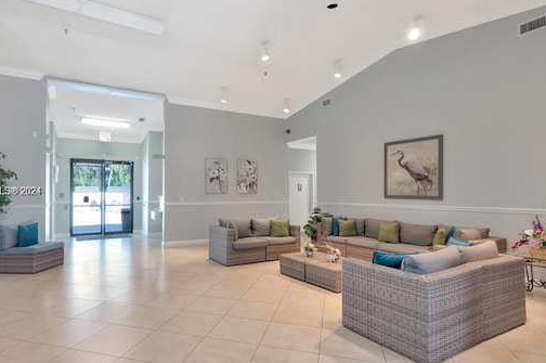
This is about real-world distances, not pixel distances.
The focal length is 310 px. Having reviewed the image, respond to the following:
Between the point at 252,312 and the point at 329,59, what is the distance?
5.18m

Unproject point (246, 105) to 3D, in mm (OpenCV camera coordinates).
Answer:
(-749, -2051, 8511)

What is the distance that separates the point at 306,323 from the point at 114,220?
8.72 m

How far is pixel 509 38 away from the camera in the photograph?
497cm

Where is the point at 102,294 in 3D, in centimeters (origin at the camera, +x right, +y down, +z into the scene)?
(-226, 149, 389)

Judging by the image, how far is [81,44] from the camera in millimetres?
5104

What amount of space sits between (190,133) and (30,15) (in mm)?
3918

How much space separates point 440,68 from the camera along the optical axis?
575 centimetres

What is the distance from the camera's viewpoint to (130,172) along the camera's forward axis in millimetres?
10273

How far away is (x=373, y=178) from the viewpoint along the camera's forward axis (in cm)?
683

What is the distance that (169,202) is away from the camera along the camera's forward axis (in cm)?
745

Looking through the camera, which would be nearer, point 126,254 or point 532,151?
point 532,151

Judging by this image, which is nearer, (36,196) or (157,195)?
(36,196)

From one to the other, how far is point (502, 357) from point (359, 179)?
467 cm

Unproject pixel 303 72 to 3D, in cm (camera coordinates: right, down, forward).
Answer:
(65, -239, 700)

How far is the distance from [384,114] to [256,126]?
11.7 feet

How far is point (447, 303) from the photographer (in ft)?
8.50

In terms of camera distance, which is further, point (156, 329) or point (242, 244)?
point (242, 244)

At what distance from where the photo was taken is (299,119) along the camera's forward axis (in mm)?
8935

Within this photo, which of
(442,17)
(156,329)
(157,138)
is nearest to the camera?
(156,329)

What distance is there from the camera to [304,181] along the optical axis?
33.3 ft

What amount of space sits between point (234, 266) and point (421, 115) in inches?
174

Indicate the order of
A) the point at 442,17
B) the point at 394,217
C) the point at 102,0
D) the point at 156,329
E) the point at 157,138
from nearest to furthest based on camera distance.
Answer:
the point at 156,329 < the point at 102,0 < the point at 442,17 < the point at 394,217 < the point at 157,138
